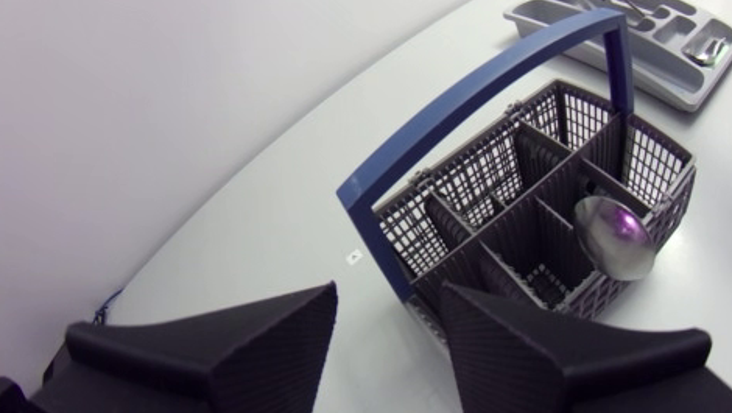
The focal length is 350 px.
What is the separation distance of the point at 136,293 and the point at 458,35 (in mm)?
844

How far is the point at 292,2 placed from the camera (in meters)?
0.568

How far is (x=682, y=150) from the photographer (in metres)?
0.172

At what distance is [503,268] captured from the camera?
0.691 ft

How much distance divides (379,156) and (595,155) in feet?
0.601

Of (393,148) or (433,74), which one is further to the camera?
(433,74)

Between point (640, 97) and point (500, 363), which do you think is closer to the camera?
point (500, 363)

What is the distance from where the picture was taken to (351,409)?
0.297 metres

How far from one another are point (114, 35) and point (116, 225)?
1.222 ft

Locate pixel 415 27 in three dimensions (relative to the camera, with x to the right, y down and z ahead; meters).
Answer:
(0.105, -0.402, 0.716)

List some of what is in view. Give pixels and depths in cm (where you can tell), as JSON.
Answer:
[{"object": "spoon", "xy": [617, 240]}, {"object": "basket", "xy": [497, 220], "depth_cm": 21.9}]

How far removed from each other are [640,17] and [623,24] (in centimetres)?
46.0

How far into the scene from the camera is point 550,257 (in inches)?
10.08

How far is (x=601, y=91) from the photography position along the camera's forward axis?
1.248ft

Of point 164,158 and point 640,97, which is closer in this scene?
point 640,97

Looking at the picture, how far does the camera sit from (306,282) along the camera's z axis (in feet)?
1.378

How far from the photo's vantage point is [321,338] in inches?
3.90

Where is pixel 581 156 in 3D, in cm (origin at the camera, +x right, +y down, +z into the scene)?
(15.6, -3.6, 22.0)
